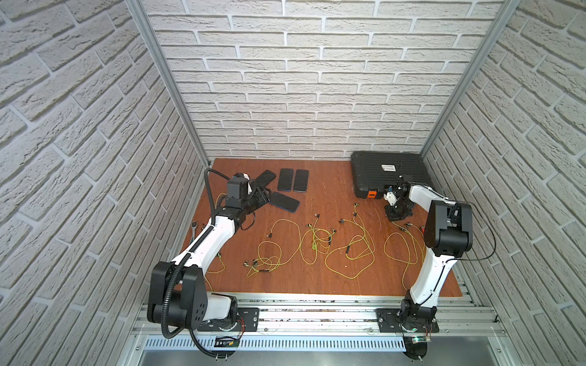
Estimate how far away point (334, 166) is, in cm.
121.4
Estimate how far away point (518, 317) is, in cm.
69.0
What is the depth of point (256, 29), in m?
0.771
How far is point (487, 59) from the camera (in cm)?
81.0
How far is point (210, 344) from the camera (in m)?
0.714
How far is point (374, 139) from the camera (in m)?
1.159
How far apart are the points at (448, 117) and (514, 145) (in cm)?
35.6
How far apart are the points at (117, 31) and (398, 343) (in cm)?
129.8
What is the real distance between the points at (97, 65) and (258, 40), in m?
0.485
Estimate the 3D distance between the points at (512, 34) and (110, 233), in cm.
138.5
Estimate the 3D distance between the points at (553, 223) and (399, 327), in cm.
53.2
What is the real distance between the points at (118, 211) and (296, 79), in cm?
77.8
